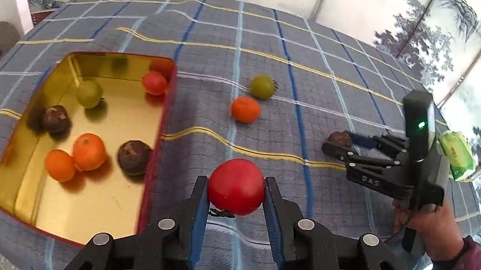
the red fruit at [236, 185] - width (centimeters):
2.8
farther target (the red fruit at [236, 185], the green fruit at [90, 92]):
green fruit
Distance (the small orange fruit at [90, 153], the green fruit at [90, 92]) (centimeters):
9.2
